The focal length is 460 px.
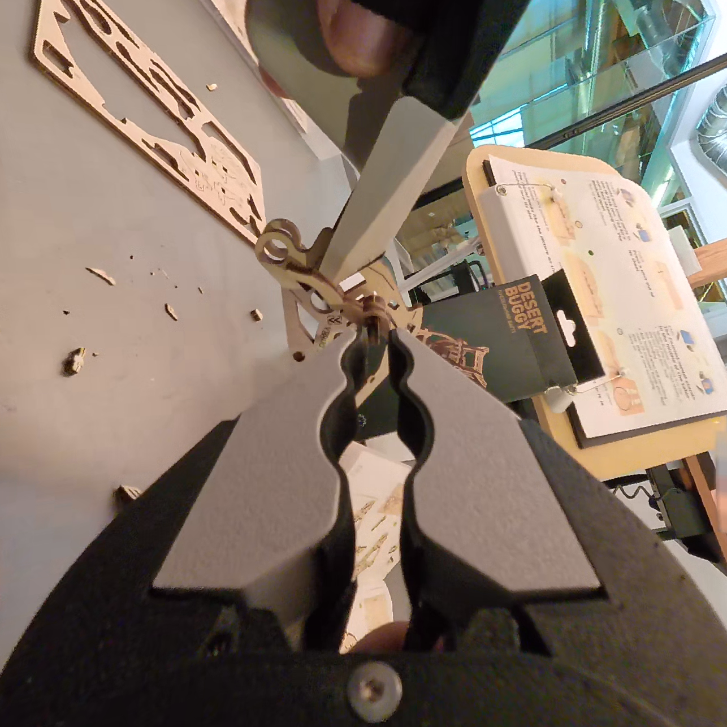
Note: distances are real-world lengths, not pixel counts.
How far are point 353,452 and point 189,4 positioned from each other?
1.252 ft

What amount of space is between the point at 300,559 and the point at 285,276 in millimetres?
104

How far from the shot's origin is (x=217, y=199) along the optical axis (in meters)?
0.30

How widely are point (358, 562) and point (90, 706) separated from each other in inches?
9.83

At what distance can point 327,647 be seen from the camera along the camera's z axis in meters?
0.22

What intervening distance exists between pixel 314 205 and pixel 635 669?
48.8 cm

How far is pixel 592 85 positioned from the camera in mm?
4093

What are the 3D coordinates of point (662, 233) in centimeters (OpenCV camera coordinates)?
(34.6, -14.8, 51.5)

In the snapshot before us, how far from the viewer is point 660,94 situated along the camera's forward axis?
1.66m

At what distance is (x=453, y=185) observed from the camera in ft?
6.71

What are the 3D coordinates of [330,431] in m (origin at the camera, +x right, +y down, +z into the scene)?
(-0.007, 0.014, 0.095)

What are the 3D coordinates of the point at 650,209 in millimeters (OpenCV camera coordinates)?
(335, -178, 522)

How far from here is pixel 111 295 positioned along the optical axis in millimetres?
202

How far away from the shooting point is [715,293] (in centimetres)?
377.6

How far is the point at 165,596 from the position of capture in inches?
2.47

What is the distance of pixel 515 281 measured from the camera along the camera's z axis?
1.189ft

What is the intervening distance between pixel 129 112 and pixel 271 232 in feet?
0.56
